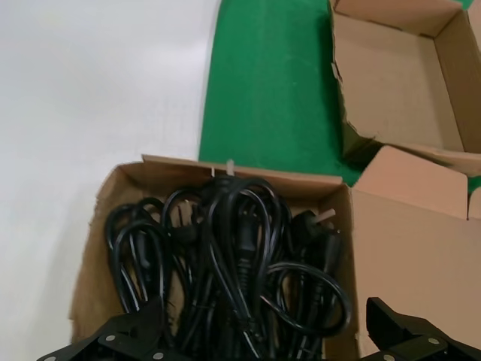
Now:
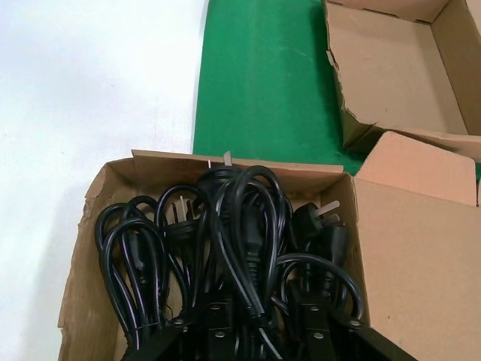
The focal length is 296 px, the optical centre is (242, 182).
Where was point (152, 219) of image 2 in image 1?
[158, 221]
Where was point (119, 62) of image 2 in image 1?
[131, 64]
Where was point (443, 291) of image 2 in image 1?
[429, 300]
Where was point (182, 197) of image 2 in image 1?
[187, 200]
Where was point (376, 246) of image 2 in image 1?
[368, 255]
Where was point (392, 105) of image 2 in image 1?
[392, 117]
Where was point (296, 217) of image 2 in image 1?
[294, 224]
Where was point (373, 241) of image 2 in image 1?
[367, 250]
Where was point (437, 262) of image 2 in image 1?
[425, 272]
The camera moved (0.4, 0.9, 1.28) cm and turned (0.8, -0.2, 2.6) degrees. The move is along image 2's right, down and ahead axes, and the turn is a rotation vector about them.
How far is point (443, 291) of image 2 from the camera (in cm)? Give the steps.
Match in image 1: (429, 300)
Lens distortion: small
With the camera's turn undone = (429, 300) rotated by (-0.8, 0.2, -2.6) degrees = (437, 296)
Shift in x = 437 − 443 = -6 px, too small to triangulate
Depth ≈ 25.3 cm
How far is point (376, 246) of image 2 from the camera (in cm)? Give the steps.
Match in image 1: (368, 255)
Lens distortion: small
With the camera's turn undone = (368, 255) rotated by (-0.8, 0.2, -2.6) degrees = (373, 254)
Shift in y = 254 − 246 = 8 px, too small to triangulate
Depth ≈ 23.8 cm
